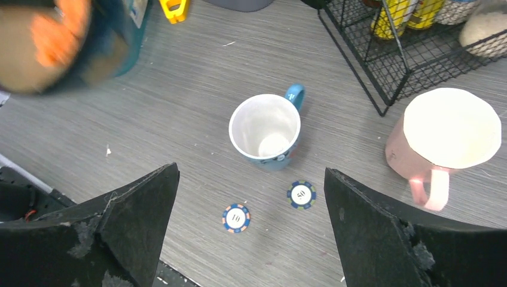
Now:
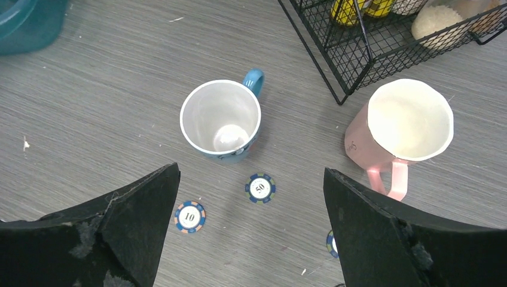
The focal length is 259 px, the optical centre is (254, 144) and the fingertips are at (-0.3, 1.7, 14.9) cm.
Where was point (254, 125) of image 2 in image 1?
[294, 133]
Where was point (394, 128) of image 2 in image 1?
[436, 137]
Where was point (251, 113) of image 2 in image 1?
[291, 123]
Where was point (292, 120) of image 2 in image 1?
[333, 131]
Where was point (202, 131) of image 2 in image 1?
[249, 139]
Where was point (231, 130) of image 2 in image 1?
[274, 138]
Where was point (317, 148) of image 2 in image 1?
[358, 158]
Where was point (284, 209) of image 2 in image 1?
[324, 216]
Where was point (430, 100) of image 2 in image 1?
[474, 108]
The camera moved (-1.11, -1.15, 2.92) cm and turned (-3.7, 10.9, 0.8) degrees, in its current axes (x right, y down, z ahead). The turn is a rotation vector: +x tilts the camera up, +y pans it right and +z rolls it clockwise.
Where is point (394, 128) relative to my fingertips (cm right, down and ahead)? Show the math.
In image 1: (436, 137)
Lens distortion: small
Corrected for the turn = (436, 137) rotated by (3.7, -10.9, -0.8) degrees = (371, 120)
Parallax in x = 371 - 394 = -23 px
Pixels from centre = 371 - 254 = 117 px
Depth = (focal length × move right - pixels from centre × move ahead) / parallax = (259 × (-1.11) - 117 × 2.92) / (-23) = (-287.49 - 341.64) / (-23) = -629.13 / (-23) = 27.4 cm
Right of the camera = (x - centre x) × depth / focal length = (394 - 254) × 27.4 / 259 = 14.8 cm
Down from the camera = (y - centre y) × depth / focal length = (128 - 144) × 27.4 / 259 = -1.7 cm
From the fingertips = (right, down, depth) - fingertips = (14.8, -1.7, 27.4) - (-0.3, 1.7, 14.9) = (15.1, -3.4, 12.5) cm
Between the fingers? no
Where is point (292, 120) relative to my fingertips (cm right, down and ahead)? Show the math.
In image 1: (333, 131)
Lens distortion: small, but there's too little parallax to triangulate reliably
Depth ≈ 36.7 cm
Right of the camera = (x - centre x) × depth / focal length = (292 - 254) × 36.7 / 259 = 5.4 cm
Down from the camera = (y - centre y) × depth / focal length = (120 - 144) × 36.7 / 259 = -3.4 cm
From the fingertips = (right, down, depth) - fingertips = (5.4, -3.4, 36.7) - (-0.3, 1.7, 14.9) = (5.7, -5.1, 21.8) cm
Between the fingers? no
